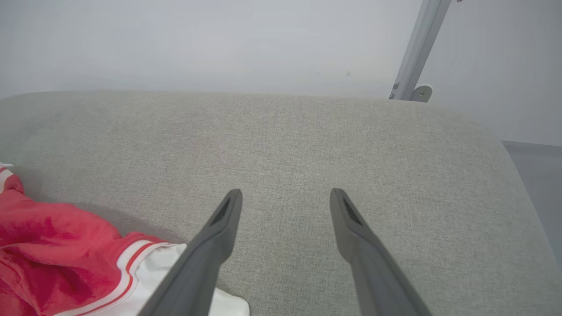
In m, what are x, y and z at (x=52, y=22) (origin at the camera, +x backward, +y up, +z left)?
(-0.479, 0.323, 0.540)

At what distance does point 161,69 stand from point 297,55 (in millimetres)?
346

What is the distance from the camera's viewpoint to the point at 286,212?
0.24m

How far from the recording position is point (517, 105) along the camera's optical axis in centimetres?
54.6

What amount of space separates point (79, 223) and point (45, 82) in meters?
0.76

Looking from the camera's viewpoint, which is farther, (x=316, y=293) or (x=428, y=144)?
(x=428, y=144)

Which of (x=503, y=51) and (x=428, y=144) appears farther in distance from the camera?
(x=503, y=51)

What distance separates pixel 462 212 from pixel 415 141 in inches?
4.07

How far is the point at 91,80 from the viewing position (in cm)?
61.0

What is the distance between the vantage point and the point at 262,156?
11.16 inches

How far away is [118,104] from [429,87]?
0.71 metres

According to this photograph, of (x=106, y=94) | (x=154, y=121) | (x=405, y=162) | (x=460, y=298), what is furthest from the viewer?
(x=106, y=94)

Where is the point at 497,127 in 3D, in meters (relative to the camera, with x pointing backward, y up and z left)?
(-0.609, 0.091, -0.633)

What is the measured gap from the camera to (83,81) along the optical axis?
62.1cm

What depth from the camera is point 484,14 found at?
15.98 inches

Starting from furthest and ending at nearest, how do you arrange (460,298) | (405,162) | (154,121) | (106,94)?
(106,94)
(154,121)
(405,162)
(460,298)

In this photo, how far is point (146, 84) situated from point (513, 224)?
77.6 cm

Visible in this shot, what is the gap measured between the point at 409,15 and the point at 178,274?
1.640ft

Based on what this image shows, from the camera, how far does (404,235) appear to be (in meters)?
0.22

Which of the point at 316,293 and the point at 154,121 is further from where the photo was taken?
the point at 154,121

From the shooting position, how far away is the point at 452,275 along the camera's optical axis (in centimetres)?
19.1

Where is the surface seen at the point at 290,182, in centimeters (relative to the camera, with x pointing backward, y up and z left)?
(-25.7, -2.9, -1.2)

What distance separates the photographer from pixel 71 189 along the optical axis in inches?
10.86
